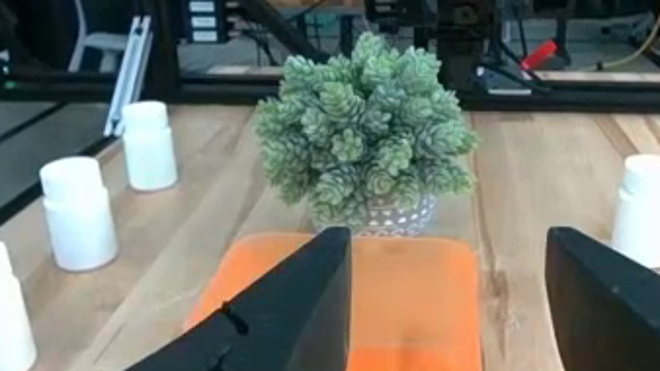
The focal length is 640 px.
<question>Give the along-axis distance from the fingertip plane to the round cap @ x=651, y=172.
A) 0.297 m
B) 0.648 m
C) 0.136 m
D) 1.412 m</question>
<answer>A</answer>
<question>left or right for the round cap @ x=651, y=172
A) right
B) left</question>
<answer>A</answer>
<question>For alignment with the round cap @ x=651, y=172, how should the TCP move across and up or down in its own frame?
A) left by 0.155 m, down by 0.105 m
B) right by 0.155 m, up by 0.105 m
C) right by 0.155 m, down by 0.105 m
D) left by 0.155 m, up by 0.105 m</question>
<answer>C</answer>
